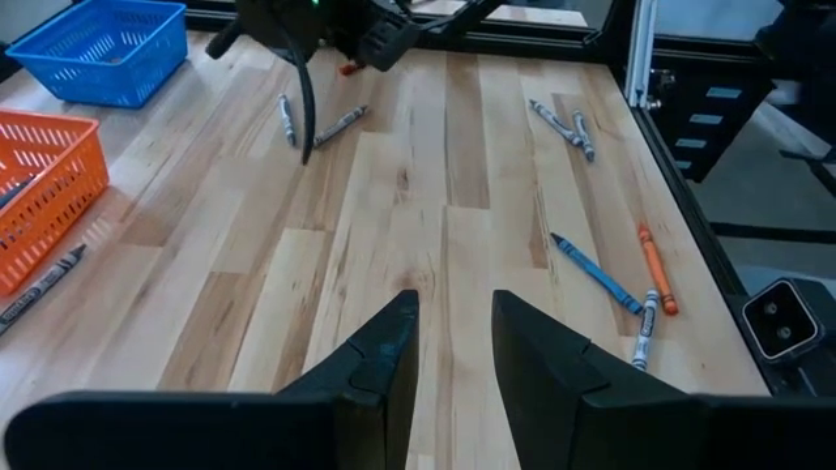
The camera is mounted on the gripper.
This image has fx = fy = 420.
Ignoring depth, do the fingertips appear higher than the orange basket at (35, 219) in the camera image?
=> no
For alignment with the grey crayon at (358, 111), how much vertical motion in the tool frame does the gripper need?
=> 2.8 cm up
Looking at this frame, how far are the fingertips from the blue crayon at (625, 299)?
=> 25.9 cm
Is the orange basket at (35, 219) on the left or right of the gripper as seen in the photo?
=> left
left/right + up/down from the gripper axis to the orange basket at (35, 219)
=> 28.9 cm left, then 3.5 cm down
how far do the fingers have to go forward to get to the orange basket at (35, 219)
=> 19.1 cm
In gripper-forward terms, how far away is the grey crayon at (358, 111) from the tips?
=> 38.8 cm
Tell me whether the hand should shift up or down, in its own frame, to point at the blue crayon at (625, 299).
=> down
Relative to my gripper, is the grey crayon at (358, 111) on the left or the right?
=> left
